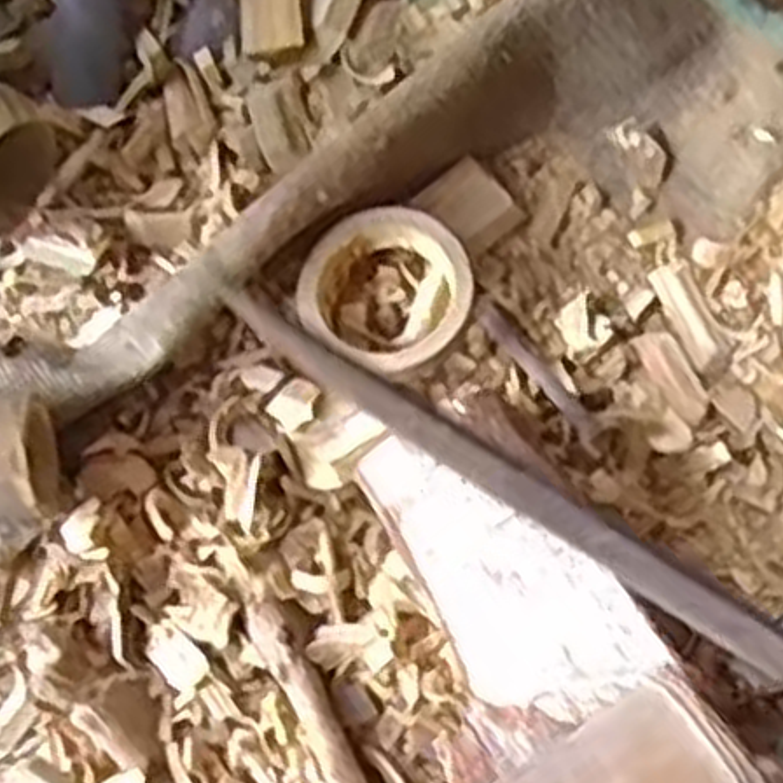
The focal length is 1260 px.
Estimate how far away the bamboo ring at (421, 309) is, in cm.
54.6
